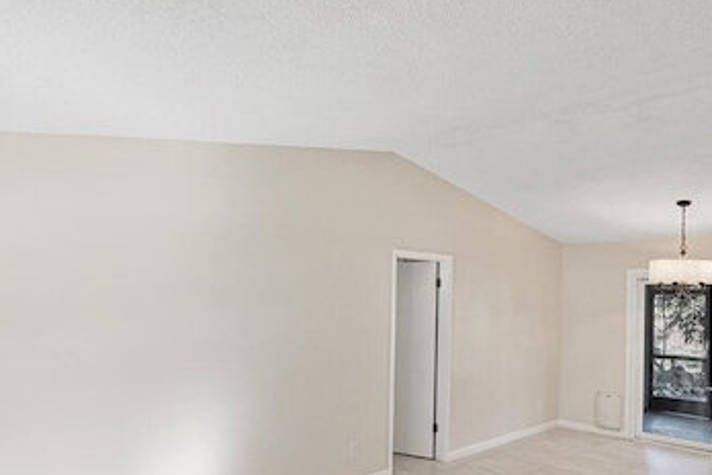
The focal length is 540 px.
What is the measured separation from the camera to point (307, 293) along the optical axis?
13.4 ft

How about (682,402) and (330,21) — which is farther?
(682,402)

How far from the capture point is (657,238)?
237 inches

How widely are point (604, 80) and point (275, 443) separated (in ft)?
10.2

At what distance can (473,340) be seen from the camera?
5.44 meters

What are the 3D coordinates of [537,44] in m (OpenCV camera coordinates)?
(0.77, -0.81, 2.34)

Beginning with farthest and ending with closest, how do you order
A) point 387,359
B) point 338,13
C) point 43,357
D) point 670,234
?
point 670,234 → point 387,359 → point 43,357 → point 338,13

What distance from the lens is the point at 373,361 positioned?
4.49 metres

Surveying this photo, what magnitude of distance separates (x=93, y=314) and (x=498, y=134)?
2.84m

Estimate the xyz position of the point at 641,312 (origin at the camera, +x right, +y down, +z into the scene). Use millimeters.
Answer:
(3306, 879, 6076)

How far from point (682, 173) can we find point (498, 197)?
1.73m

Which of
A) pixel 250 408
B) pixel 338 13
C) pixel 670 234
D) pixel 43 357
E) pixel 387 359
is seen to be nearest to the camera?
pixel 338 13

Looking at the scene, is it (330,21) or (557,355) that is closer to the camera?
(330,21)

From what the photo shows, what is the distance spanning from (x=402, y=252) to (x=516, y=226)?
1935 mm

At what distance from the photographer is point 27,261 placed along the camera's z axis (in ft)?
9.65

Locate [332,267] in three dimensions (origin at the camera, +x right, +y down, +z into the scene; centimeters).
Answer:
(-18, 25, 426)

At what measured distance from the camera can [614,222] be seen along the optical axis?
224 inches

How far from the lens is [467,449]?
17.3ft

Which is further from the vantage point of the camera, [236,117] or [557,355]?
[557,355]

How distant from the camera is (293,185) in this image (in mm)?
4075

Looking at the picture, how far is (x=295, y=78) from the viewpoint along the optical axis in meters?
2.64

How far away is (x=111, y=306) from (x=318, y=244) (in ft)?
5.10

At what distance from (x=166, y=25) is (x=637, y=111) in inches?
104
